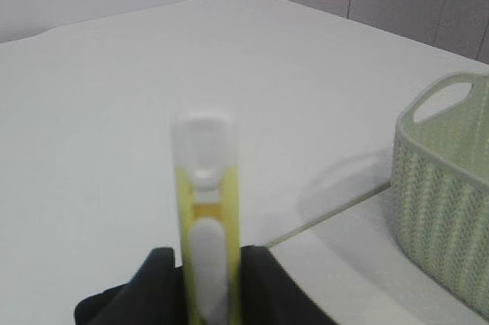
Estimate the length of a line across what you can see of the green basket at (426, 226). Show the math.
True size ≈ 12.8 cm
Edge pixels: (440, 80), (440, 283)
Apparent size = 283 − 80 = 203 px
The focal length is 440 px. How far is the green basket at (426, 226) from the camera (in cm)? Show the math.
Distance = focal length × true size ÷ apparent size = 440 × 12.8 ÷ 203 = 27.7 cm
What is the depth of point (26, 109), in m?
0.51
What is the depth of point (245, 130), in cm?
44.7
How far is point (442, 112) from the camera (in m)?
0.30
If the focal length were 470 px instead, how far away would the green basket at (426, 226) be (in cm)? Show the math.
Distance = focal length × true size ÷ apparent size = 470 × 12.8 ÷ 203 = 29.6 cm
